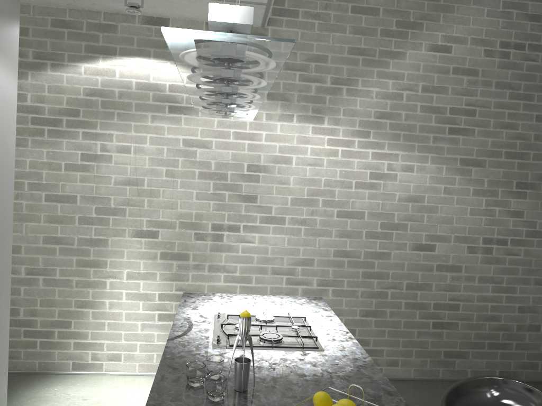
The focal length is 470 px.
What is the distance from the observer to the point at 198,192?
3.95m

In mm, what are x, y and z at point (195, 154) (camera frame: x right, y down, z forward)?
(-636, -405, 3928)

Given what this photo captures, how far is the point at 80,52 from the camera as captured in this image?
3787 mm

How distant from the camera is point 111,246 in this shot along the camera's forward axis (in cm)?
390

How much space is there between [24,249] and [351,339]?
2878mm

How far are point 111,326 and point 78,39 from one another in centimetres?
237

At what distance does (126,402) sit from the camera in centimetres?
351

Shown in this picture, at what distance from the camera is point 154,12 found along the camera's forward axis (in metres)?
3.76

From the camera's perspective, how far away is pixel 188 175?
3.93 metres

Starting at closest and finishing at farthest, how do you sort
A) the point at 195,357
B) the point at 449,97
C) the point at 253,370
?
the point at 253,370, the point at 195,357, the point at 449,97

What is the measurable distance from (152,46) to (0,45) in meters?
1.50

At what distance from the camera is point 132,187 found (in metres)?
3.89

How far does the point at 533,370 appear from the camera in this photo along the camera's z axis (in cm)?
437

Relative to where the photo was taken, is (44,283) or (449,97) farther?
(449,97)

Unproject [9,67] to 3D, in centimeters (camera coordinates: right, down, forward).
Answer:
(-145, -75, 261)

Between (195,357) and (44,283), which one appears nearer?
(195,357)

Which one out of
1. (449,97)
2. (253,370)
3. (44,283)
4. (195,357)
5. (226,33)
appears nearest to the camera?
(226,33)

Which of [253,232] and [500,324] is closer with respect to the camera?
[253,232]

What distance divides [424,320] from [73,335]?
9.99 ft

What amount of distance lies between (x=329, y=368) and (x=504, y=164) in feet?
10.3

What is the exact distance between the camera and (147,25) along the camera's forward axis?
3829mm

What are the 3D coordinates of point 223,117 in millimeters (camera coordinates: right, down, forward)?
(-245, -440, 2403)

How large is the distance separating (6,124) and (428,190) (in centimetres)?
327
